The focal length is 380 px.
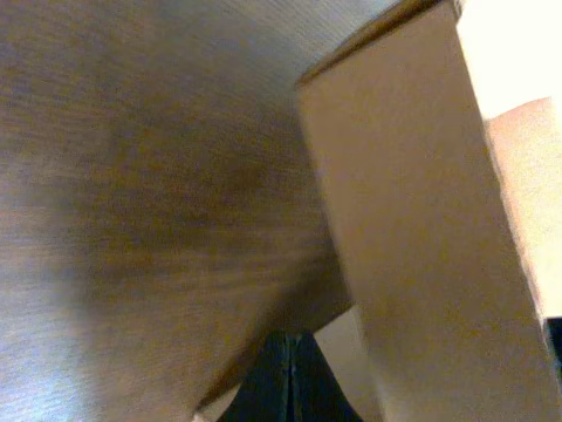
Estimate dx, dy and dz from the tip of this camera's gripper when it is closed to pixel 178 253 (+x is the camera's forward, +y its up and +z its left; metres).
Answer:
(0.039, 0.019, 0.038)

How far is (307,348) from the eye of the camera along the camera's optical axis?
0.259 ft

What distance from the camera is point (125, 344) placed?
4.92 inches

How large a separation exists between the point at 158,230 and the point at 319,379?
80 mm

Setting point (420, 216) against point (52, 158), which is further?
point (52, 158)

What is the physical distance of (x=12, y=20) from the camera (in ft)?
0.286

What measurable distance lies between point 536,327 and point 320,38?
14.6 cm

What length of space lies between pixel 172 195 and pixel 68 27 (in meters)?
0.054

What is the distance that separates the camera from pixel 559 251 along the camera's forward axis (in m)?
0.211

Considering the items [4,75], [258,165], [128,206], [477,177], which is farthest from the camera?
[258,165]

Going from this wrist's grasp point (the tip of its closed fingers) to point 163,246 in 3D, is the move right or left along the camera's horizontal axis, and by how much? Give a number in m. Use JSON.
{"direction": "left", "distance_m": 0.042}

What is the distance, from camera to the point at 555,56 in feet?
1.462

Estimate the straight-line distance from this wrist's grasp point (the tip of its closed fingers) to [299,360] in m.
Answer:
0.022

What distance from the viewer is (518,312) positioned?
64mm

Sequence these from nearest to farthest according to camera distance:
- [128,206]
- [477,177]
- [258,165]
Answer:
1. [477,177]
2. [128,206]
3. [258,165]

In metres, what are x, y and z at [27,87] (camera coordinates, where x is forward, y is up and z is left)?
(0.092, 0.029, 0.060)

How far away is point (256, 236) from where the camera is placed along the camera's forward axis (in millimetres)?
162

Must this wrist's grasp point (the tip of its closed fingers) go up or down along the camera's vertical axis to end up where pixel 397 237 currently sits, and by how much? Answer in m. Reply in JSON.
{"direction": "up", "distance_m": 0.029}

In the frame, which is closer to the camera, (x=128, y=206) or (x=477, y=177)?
(x=477, y=177)

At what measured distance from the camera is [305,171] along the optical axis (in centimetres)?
17.9

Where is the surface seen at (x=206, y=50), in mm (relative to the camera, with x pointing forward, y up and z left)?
(126, 53, 24)

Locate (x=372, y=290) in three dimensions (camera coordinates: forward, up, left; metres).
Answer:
(0.081, -0.017, -0.020)

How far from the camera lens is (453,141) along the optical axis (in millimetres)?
66

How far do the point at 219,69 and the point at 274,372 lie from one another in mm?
101

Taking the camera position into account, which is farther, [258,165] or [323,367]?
[258,165]

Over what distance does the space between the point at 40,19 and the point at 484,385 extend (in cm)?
12.4
